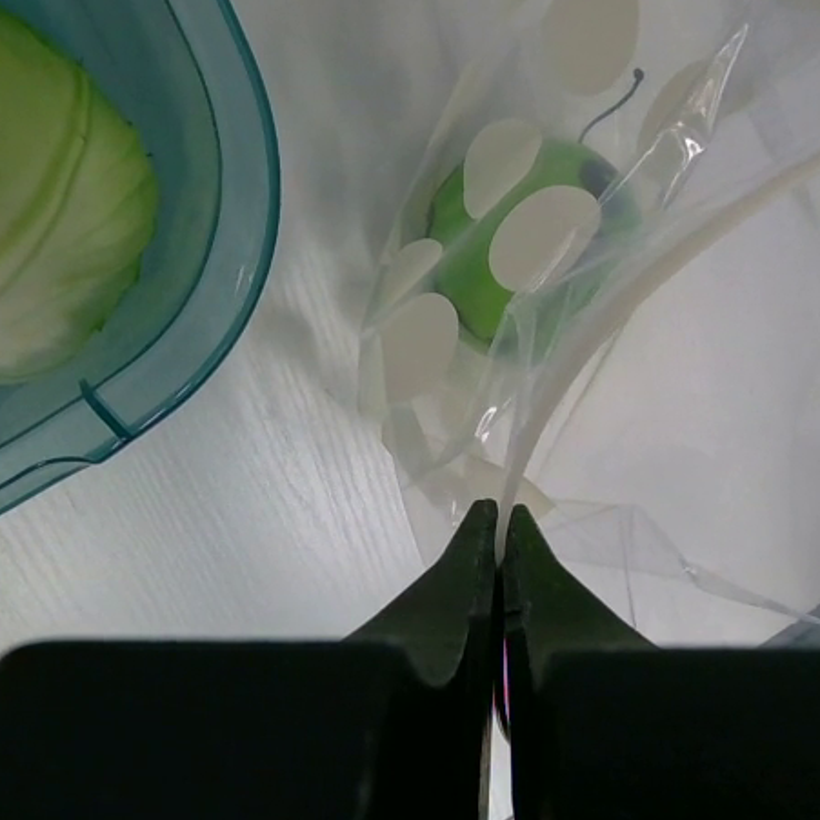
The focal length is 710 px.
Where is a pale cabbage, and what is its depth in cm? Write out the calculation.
Position in the image: (30, 202)
Edges: (43, 40), (43, 371)
Apparent size = 371 − 40 = 331 px
Actual size ≈ 8.2 cm
Depth = focal length × actual size ÷ apparent size = 710 × 8.2 ÷ 331 = 17.6 cm
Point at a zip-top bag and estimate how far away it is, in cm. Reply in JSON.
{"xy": [693, 348], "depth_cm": 37.7}
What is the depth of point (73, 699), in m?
0.032
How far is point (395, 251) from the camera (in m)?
0.288
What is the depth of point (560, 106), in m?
0.309
